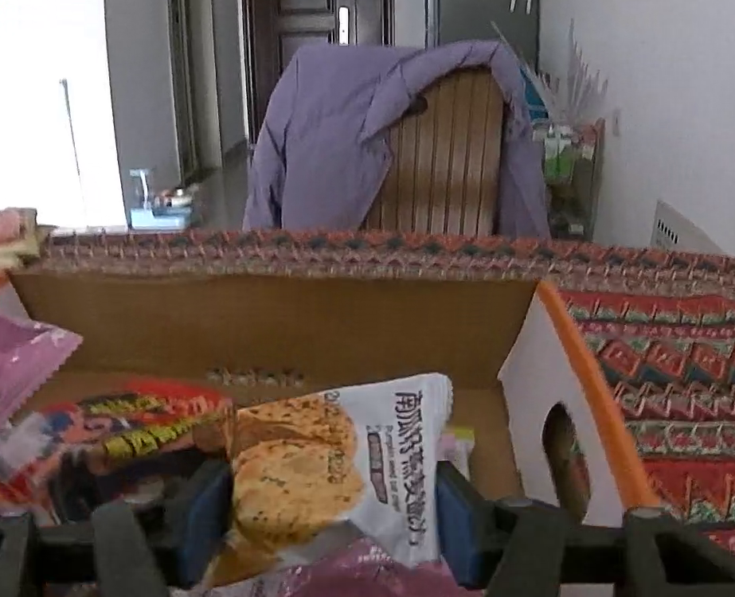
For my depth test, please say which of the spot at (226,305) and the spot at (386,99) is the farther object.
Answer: spot at (386,99)
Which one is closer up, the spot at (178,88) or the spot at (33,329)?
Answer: spot at (33,329)
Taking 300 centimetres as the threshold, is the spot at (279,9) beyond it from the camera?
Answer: Yep.
